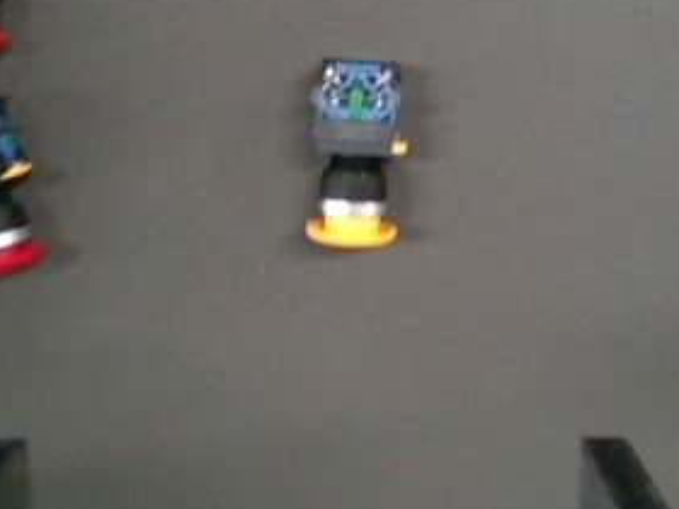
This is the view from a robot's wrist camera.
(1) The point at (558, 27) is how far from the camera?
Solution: 39.6 cm
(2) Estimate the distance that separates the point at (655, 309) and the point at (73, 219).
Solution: 26.8 cm
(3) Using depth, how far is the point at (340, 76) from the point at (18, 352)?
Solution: 20.7 cm
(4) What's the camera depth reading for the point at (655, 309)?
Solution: 42.7 cm
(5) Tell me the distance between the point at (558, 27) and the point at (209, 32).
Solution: 15.3 cm
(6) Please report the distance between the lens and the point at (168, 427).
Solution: 46.0 cm
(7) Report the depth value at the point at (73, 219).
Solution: 43.5 cm
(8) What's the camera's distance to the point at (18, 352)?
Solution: 45.5 cm
